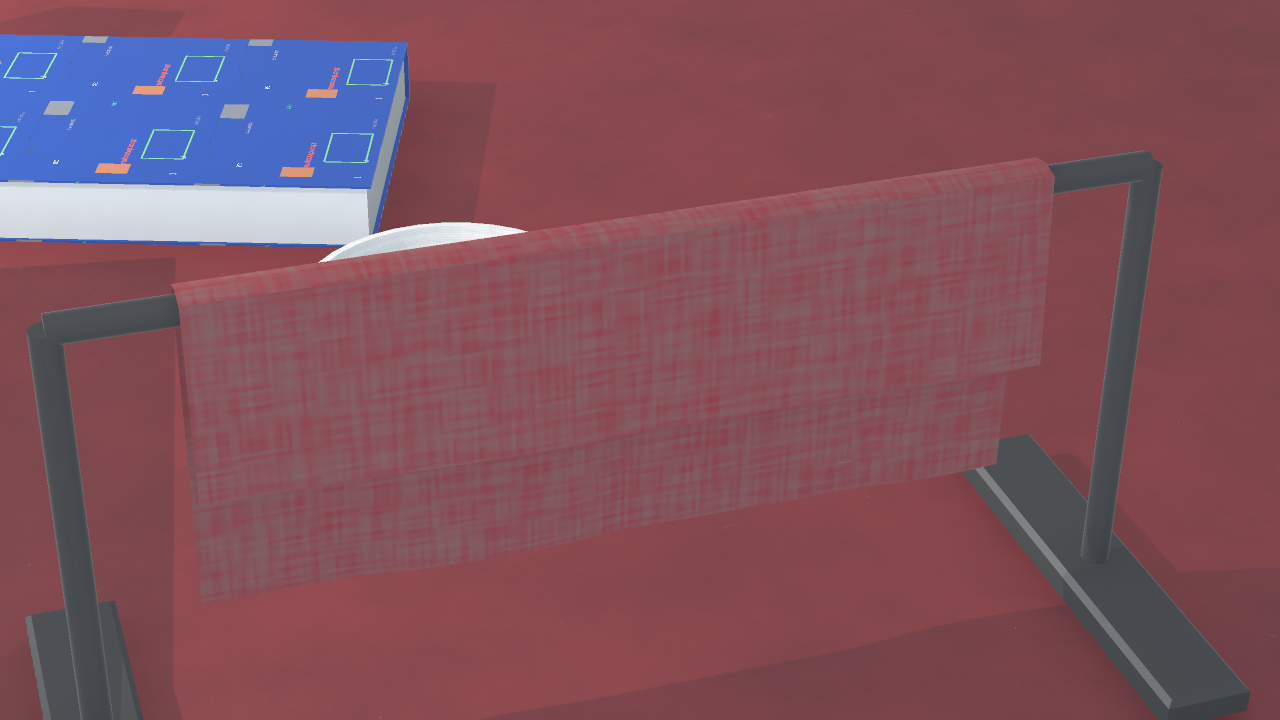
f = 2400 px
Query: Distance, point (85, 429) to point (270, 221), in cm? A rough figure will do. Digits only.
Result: 16
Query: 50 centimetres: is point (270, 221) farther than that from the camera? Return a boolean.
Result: true
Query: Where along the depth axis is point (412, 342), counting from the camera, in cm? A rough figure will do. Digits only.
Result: 70
